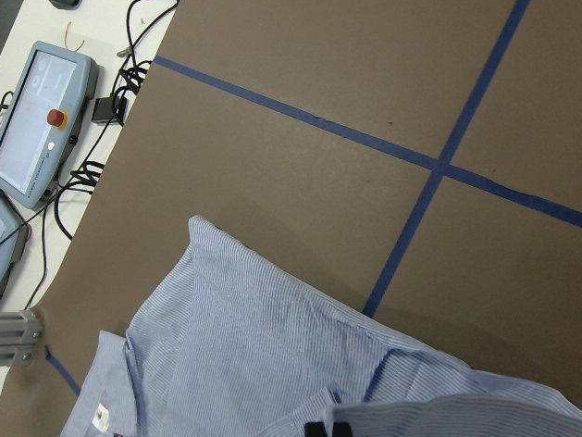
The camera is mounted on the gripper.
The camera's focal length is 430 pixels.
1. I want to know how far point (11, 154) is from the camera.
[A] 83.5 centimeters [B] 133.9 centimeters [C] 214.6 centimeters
[A] 83.5 centimeters
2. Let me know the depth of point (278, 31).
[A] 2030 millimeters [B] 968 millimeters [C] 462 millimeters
[C] 462 millimeters
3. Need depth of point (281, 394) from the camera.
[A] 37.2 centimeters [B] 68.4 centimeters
[A] 37.2 centimeters
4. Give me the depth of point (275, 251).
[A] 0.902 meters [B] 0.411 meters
[B] 0.411 meters
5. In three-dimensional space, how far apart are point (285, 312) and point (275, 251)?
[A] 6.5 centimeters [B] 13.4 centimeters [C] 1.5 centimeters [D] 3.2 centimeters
[A] 6.5 centimeters
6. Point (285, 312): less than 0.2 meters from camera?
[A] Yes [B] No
[B] No
